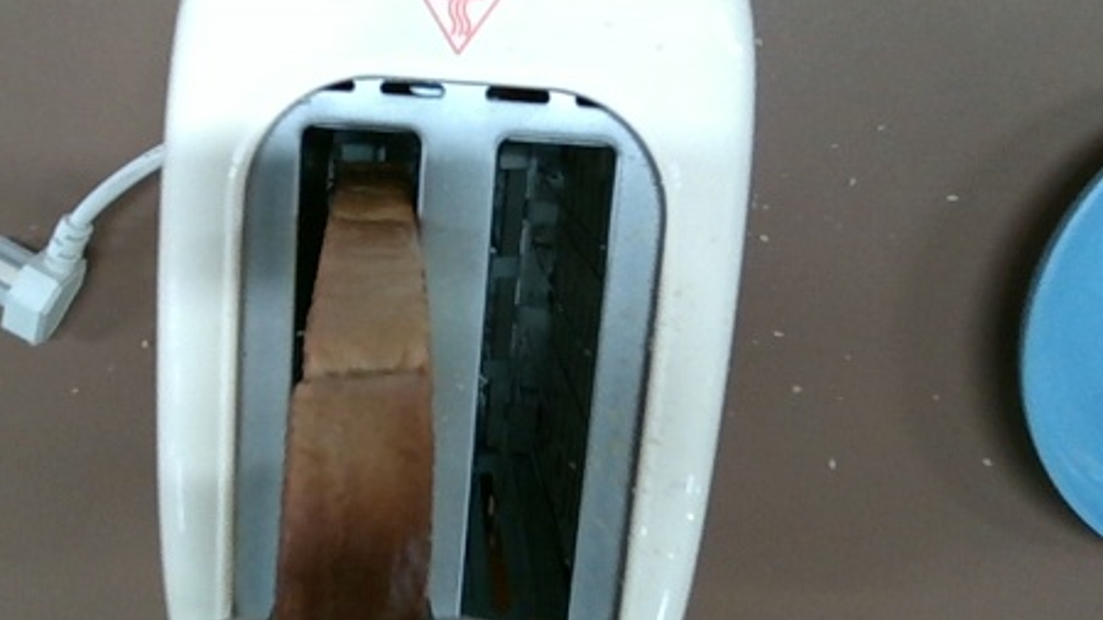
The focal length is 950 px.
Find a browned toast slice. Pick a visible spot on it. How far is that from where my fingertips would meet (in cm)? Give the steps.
Where the fingertips would meet: at (360, 580), depth ≈ 16.4 cm
Browned toast slice: at (359, 457), depth ≈ 12.1 cm
Ahead = object depth − fingertip depth = 12.1 − 16.4 = -4.3 cm
Right of the fingertips ≈ 0.3 cm
Down from the fingertips ≈ -3.2 cm
Distance = √(ahead² + right² + down²) = √((-4.3)² + 0.3² + (-3.2)²) = 5.4 cm
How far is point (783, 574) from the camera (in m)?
0.393
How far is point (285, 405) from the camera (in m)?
0.212
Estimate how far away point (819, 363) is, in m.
0.374
